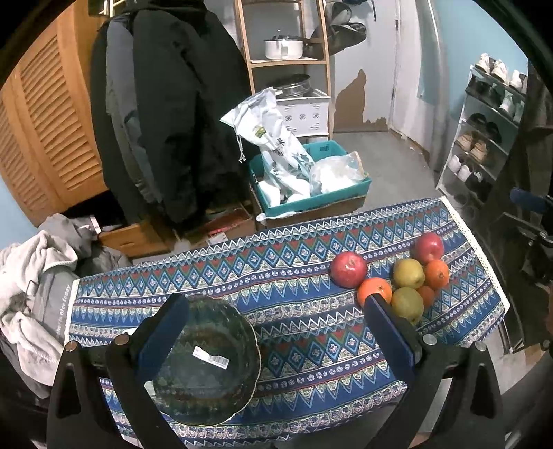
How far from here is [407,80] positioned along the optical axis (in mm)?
1156

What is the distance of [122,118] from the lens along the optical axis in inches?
15.18

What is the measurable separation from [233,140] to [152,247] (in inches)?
24.49

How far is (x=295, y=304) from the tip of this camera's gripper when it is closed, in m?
0.259

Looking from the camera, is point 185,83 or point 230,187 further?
point 230,187

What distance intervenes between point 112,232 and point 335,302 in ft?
3.094

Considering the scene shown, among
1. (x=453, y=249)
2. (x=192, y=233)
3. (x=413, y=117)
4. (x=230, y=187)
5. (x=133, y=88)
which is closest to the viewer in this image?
(x=133, y=88)

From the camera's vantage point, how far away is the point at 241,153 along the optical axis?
589mm

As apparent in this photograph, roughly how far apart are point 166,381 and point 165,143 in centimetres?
53.0

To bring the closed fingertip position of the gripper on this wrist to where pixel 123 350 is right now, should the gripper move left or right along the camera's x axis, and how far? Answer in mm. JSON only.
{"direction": "left", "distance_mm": 59}

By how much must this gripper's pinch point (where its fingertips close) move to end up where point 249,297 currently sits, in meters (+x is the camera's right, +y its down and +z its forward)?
(-0.048, 0.087, 0.253)

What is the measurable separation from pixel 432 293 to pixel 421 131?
5.418 ft

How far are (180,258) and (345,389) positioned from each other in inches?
16.92

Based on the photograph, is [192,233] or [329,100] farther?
[192,233]

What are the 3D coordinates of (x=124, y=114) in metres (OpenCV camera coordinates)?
(-0.389, -0.306, 0.380)

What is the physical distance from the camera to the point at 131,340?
0.206 feet

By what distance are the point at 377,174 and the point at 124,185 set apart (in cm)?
134.3

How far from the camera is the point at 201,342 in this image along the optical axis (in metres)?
0.346

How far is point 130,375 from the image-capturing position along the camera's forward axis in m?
0.048

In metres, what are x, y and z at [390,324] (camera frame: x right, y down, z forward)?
(0.050, 0.040, 0.077)

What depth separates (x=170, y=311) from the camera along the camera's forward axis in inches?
3.38

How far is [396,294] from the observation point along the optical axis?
0.334m

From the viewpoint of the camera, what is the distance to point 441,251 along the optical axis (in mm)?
363

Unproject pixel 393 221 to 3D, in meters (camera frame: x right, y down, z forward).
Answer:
(0.298, -0.028, 0.476)

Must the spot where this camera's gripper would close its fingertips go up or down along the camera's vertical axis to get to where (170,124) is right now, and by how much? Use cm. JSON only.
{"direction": "up", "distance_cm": 30.4}

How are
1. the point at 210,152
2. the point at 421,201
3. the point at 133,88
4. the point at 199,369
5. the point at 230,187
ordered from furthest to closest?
the point at 230,187 → the point at 210,152 → the point at 421,201 → the point at 133,88 → the point at 199,369

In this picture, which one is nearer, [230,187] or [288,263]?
[288,263]
